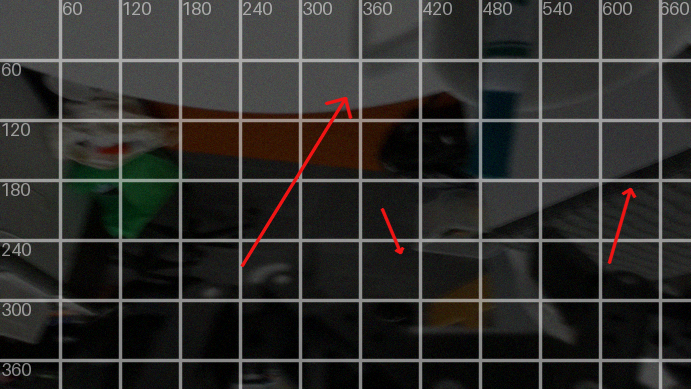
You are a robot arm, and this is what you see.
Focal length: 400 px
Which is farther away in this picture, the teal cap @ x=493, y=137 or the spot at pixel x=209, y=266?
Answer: spot at pixel x=209, y=266
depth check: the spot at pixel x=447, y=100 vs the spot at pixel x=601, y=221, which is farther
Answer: spot at pixel x=447, y=100
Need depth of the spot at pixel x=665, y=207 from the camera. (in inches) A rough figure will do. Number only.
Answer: 33
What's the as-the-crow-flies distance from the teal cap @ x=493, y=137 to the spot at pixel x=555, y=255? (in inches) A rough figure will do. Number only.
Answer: 2
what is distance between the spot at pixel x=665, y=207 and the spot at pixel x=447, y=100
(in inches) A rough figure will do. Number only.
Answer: 29
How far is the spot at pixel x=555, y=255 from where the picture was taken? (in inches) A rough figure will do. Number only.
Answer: 6
